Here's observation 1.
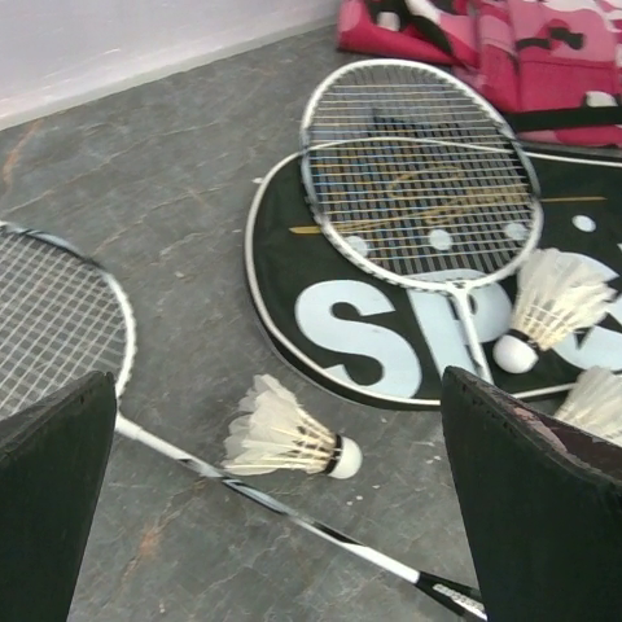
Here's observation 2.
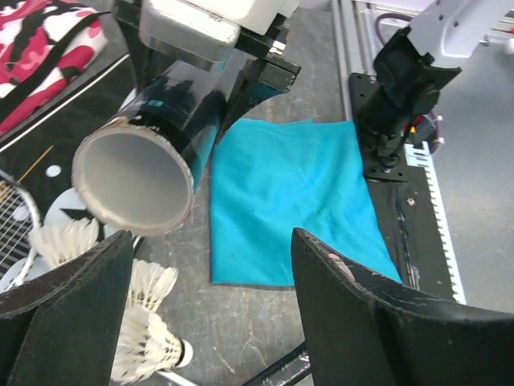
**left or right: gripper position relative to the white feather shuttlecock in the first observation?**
Left

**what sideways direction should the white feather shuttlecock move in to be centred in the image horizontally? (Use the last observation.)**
Right

